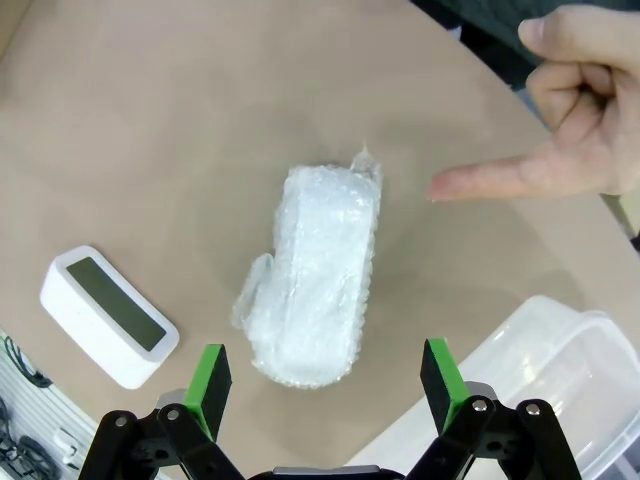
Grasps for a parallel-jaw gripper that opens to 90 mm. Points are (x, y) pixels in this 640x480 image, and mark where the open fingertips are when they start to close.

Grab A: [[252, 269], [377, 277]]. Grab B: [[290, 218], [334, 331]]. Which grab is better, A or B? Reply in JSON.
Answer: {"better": "A", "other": "too_narrow"}

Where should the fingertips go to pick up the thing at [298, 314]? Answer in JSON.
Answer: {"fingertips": [[251, 270], [376, 284]]}

